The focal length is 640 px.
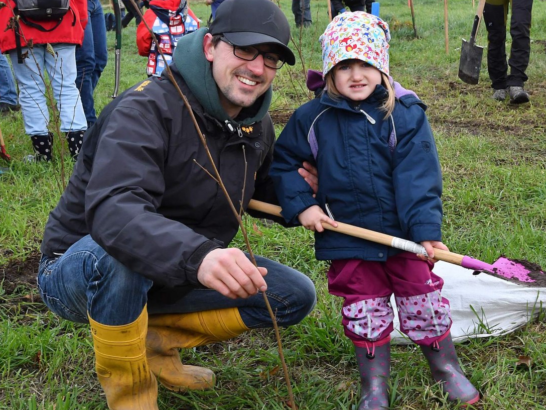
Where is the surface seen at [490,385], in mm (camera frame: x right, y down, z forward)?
(797, 659, 2308)

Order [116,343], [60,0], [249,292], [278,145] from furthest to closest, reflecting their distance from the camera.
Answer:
[60,0] → [278,145] → [116,343] → [249,292]

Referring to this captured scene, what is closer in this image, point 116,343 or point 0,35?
point 116,343

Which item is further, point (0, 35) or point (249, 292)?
point (0, 35)

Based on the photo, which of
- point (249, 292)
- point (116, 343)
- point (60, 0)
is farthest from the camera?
point (60, 0)

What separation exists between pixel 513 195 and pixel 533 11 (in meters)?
8.66

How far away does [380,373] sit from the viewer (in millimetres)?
2298

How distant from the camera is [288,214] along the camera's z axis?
2.37 meters

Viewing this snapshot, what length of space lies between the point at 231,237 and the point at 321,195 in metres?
0.37

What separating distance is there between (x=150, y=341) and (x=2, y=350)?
2.46ft

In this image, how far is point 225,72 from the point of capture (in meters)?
2.14

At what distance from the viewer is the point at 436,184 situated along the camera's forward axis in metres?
2.21

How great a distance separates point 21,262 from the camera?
3513mm

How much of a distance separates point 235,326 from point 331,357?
1.75 ft

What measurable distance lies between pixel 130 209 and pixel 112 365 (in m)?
0.57

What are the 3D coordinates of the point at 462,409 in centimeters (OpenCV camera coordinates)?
(67, 72, 222)

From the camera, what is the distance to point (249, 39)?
6.82ft

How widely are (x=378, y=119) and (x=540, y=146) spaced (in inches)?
117

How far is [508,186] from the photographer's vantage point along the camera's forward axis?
3985 mm

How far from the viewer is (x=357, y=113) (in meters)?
2.29

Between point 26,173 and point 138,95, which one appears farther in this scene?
point 26,173

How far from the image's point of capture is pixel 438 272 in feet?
9.46

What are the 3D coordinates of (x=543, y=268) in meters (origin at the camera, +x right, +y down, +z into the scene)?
(1.29, 0.30, 3.01)
